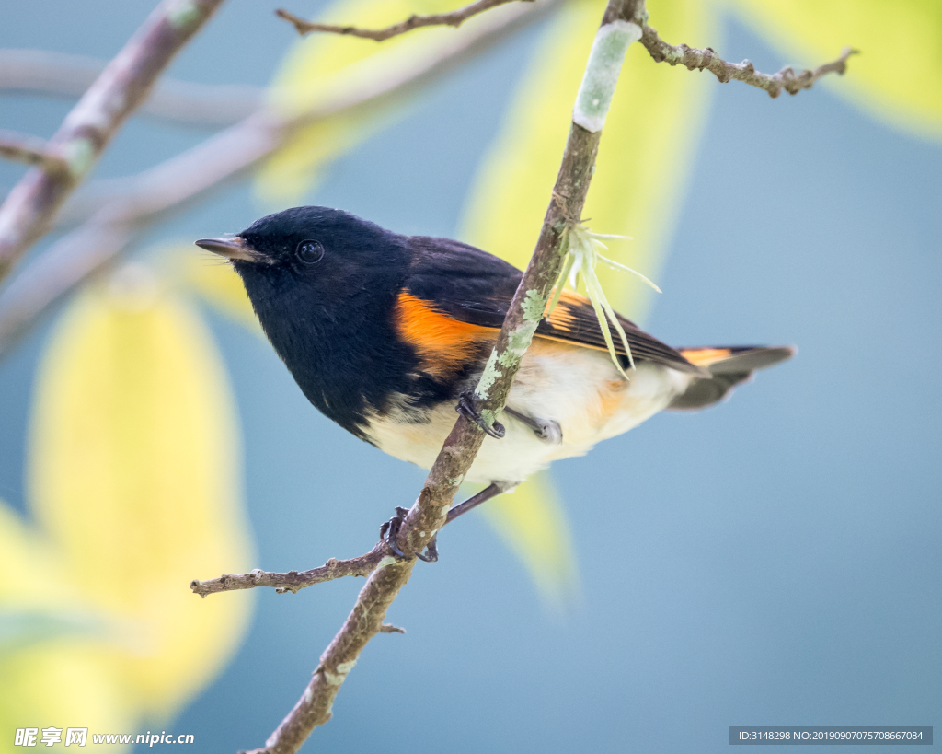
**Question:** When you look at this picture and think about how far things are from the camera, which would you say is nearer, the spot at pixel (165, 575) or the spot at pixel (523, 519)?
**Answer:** spot at pixel (523, 519)

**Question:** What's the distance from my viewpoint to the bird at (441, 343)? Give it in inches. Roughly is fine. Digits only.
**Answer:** 9

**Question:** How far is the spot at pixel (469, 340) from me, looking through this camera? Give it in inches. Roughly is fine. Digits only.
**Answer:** 9

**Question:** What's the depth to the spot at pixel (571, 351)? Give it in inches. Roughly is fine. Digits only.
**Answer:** 10

